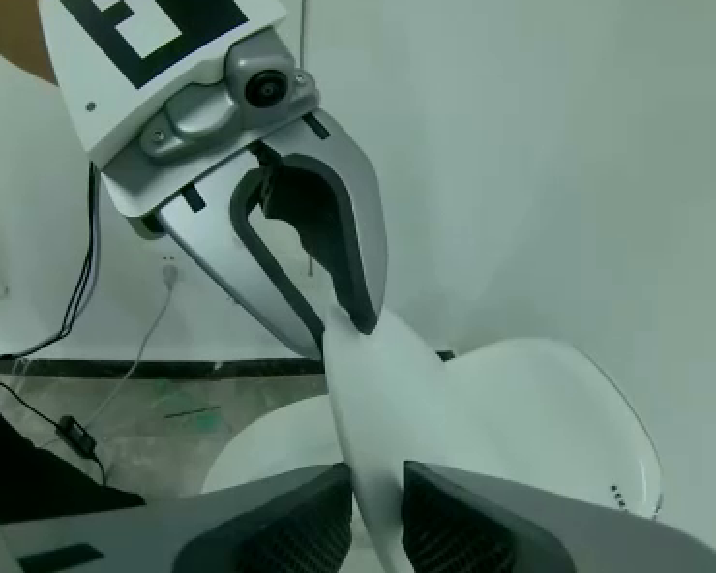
<question>Find the depth of point x=620, y=194.
(a) 51 centimetres
(b) 89 centimetres
(c) 155 centimetres</question>
<answer>(a)</answer>
<question>Please give distance of point x=151, y=107 from point x=324, y=190.
(a) 4 centimetres
(b) 8 centimetres</question>
<answer>(b)</answer>
<question>I want to know how far point x=405, y=262 is from point x=273, y=155.
(a) 33 centimetres
(b) 65 centimetres</question>
<answer>(b)</answer>
<question>Compare the depth of point x=405, y=262 and point x=148, y=138; which is closer to the camera?
(a) point x=405, y=262
(b) point x=148, y=138</question>
<answer>(b)</answer>
<question>How far does the camera sit from point x=273, y=155?
(a) 4 centimetres
(b) 7 centimetres
(c) 2 centimetres
(d) 13 centimetres</question>
<answer>(d)</answer>
<question>What's the z-distance of point x=324, y=190 from the camera?
(a) 10 centimetres
(b) 14 centimetres</question>
<answer>(b)</answer>
